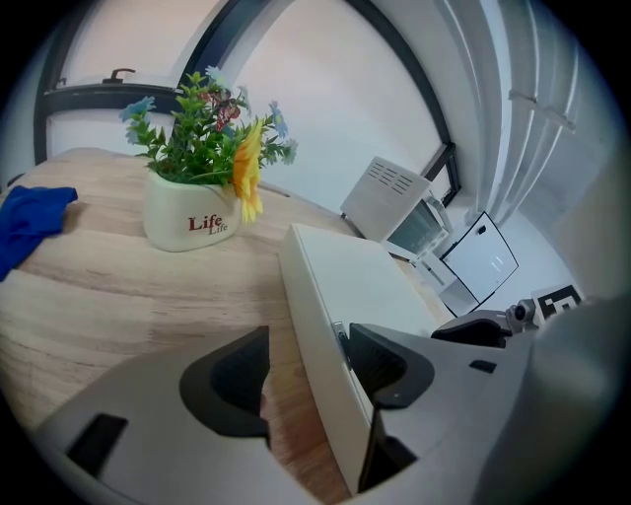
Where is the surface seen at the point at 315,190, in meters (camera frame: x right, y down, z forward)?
(0.017, -0.395, 0.891)

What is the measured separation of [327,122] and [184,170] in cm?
80.3

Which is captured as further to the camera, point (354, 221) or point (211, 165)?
point (354, 221)

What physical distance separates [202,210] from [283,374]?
177 mm

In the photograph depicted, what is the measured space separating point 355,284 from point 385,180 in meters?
0.44

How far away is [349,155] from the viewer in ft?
2.59

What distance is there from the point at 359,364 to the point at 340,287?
0.222 feet

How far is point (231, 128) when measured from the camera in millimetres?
106

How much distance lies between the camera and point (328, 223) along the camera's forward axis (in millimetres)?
466

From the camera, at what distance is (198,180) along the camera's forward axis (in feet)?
0.37

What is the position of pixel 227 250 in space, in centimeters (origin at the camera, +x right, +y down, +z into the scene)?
(-11.3, -0.4, 18.1)

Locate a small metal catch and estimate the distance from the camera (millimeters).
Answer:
[341, 337], 102 millimeters

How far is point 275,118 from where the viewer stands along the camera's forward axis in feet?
0.33

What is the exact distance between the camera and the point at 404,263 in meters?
0.61

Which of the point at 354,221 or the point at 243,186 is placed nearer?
the point at 243,186

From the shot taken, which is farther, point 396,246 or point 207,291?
point 396,246

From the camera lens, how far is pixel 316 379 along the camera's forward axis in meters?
0.10

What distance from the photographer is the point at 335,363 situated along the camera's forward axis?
0.09 m
